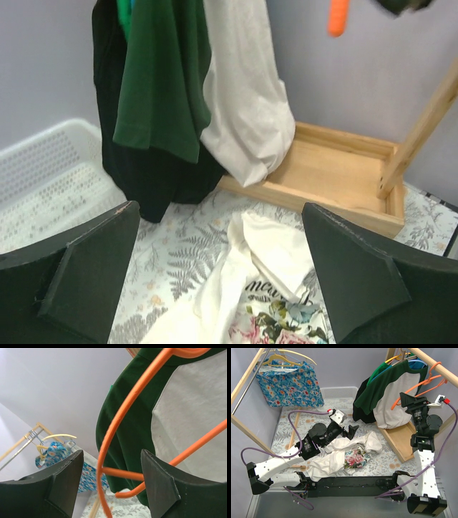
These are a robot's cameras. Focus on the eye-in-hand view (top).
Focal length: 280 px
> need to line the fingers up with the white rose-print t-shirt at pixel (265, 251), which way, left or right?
Right
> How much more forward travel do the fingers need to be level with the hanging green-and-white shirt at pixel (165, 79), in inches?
8.0 in
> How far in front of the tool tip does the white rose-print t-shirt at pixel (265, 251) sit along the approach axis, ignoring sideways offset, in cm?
11.3 cm
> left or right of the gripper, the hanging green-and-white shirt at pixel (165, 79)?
Left
